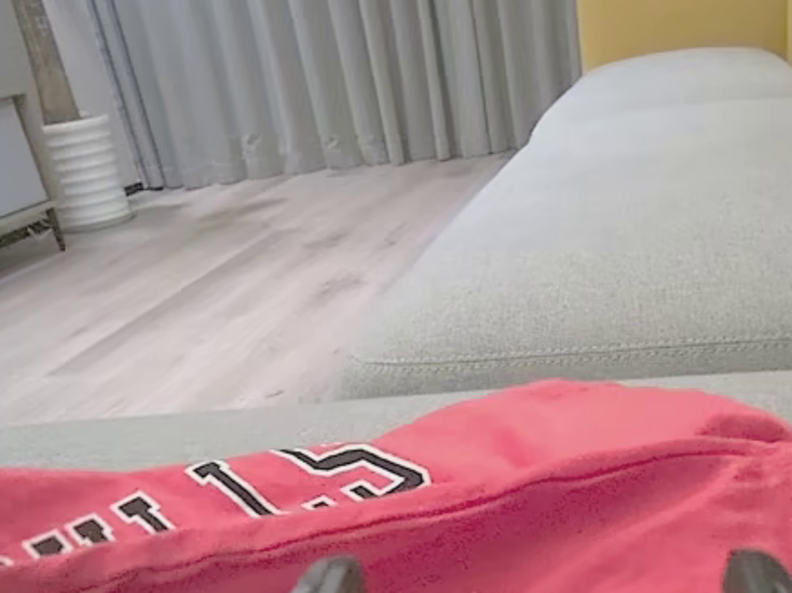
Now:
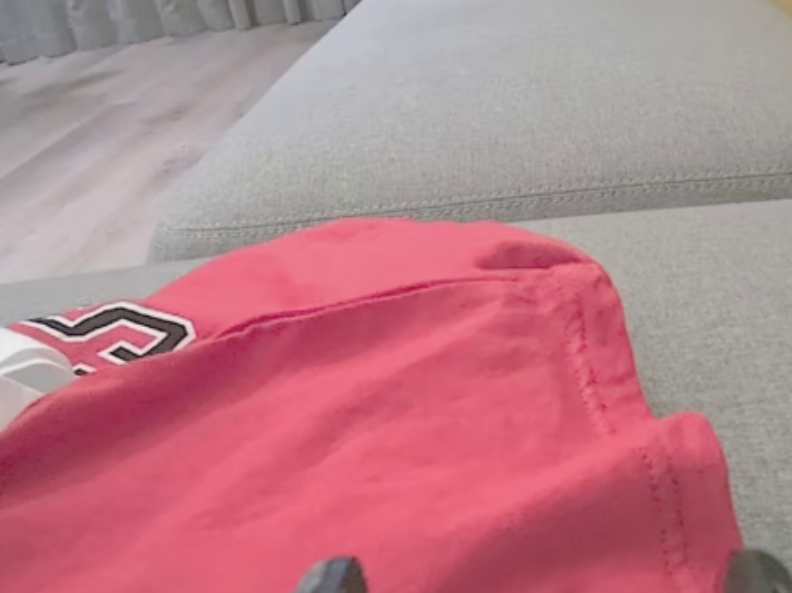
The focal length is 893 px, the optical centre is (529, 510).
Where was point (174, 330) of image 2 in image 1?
[411, 476]
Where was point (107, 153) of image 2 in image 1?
[271, 273]
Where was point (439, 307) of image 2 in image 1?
[669, 477]
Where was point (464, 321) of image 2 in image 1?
[695, 492]
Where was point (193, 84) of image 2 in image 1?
[349, 212]
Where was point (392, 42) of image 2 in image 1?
[558, 194]
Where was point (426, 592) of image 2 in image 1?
out of view
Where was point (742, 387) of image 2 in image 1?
out of view
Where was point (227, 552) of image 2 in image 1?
out of view
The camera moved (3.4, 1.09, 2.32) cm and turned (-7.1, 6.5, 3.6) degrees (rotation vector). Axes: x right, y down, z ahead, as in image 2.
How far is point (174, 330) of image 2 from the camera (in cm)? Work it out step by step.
In image 1: (411, 476)
Lens distortion: small
With the camera's turn undone = (411, 476) rotated by (7.1, -6.5, -3.6) degrees = (298, 373)
Disparity in x = 298 - 174 = 124 px
Pixels from centre = 298 - 529 = -231 px
Depth = (focal length * move right - pixels from centre * move ahead) / disparity = (893 * 3.4 - (-231) * 2.32) / 124 = (3036.2 - (-535.92)) / 124 = 3572.12 / 124 = 28.8 cm
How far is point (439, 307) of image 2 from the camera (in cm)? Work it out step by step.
In image 1: (669, 477)
Lens distortion: small
With the camera's turn undone = (669, 477) rotated by (7.1, -6.5, -3.6) degrees = (562, 360)
Disparity in x = 562 - 439 = 123 px
Pixels from centre = 562 - 529 = 33 px
Depth = (focal length * move right - pixels from centre * move ahead) / disparity = (893 * 3.4 - 33 * 2.32) / 123 = (3036.2 - 76.56) / 123 = 2959.64 / 123 = 24.1 cm
